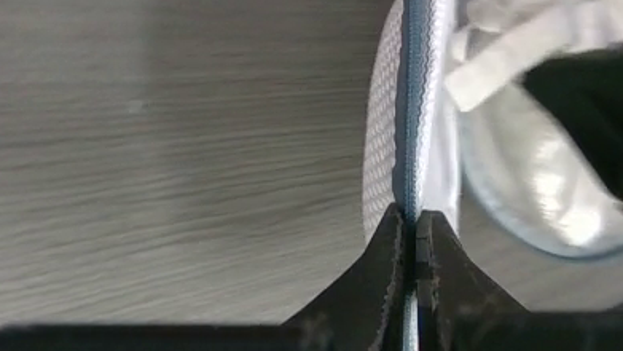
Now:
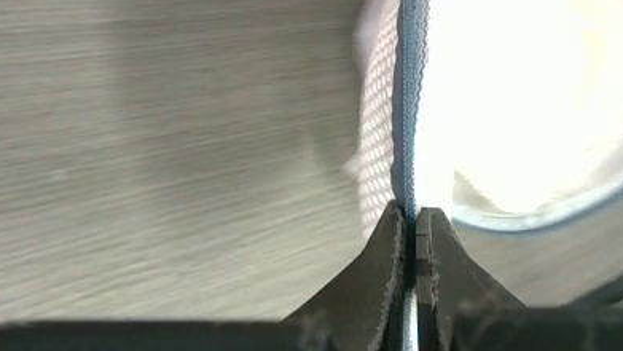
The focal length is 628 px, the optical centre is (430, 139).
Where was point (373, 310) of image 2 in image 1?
on the gripper
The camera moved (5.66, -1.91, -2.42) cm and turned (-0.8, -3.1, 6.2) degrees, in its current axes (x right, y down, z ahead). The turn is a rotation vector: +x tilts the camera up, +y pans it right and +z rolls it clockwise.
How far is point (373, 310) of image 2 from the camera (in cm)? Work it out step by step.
Same point in image 1: it moves with the camera, so can't triangulate
Depth ≈ 8.2 cm
